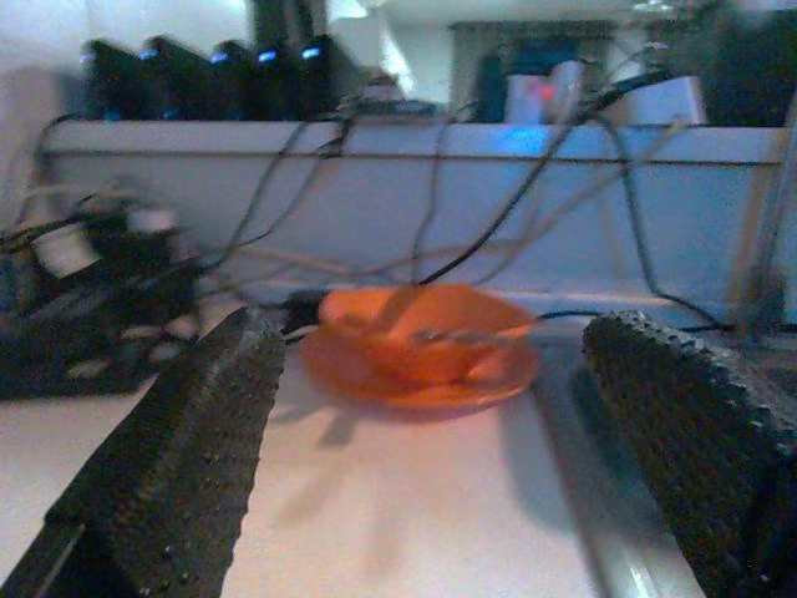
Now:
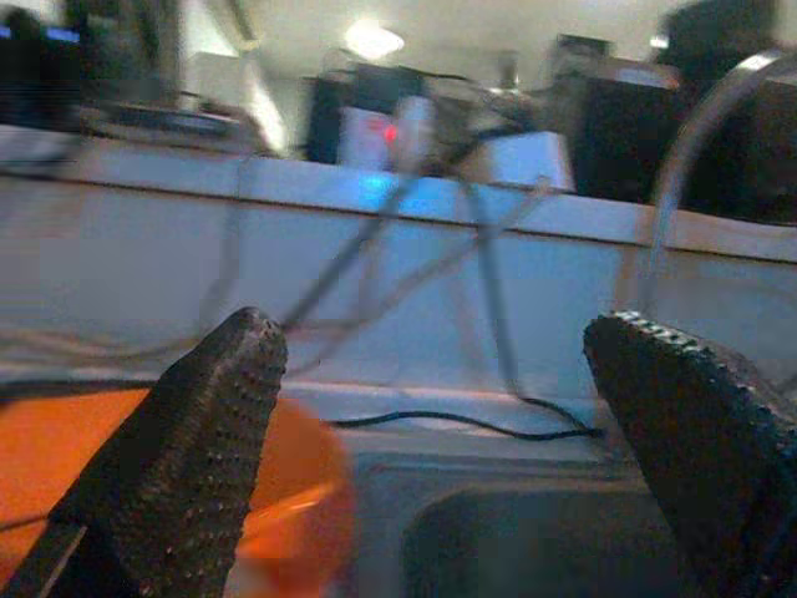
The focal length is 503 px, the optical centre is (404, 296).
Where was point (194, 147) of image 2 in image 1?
[410, 123]
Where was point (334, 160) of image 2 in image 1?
[502, 118]
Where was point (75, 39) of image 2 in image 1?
[316, 53]
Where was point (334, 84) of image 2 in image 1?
[499, 57]
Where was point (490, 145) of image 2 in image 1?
[632, 93]
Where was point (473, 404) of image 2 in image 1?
[620, 303]
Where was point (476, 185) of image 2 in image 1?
[620, 128]
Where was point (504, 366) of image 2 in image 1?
[646, 273]
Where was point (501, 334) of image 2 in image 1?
[643, 246]
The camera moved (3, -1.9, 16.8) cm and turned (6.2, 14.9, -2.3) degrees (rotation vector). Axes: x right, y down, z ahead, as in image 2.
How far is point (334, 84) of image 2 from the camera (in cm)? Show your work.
Same point in image 1: (499, 57)
Lens distortion: small
Corrected for the turn = (499, 57) rotated by (-6.2, -14.9, 2.3) degrees = (374, 125)
Disparity in y = 125 − 84 = 41 px
Pixels from centre = 125 − 296 = -171 px
Depth = (focal length × move down − pixels from centre × move ahead) ÷ disparity = (503 × (-1.9) − (-171) × 16.8) ÷ 41 = (-955.7 − (-2872.8)) ÷ 41 = 1917.1 ÷ 41 = 46.8 cm
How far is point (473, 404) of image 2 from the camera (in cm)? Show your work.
Same point in image 1: (620, 303)
Lens distortion: small
Corrected for the turn = (620, 303) rotated by (-6.2, -14.9, 2.3) degrees = (477, 361)
Disparity in y = 361 − 404 = -43 px
Pixels from centre = 361 − 296 = 65 px
Depth = (focal length × move down − pixels from centre × move ahead) ÷ disparity = (503 × (-1.9) − 65 × 16.8) ÷ (-43) = (-955.7 − 1092) ÷ (-43) = -2047.7 ÷ (-43) = 47.6 cm
